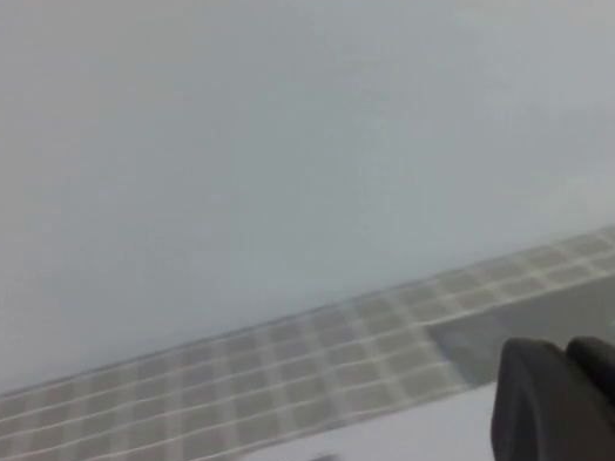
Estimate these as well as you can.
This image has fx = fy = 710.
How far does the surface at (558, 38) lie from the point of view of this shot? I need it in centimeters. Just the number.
69.0

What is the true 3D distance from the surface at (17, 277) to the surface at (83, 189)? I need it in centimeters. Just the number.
10.3

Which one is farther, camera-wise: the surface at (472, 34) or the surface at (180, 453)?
surface at (472, 34)

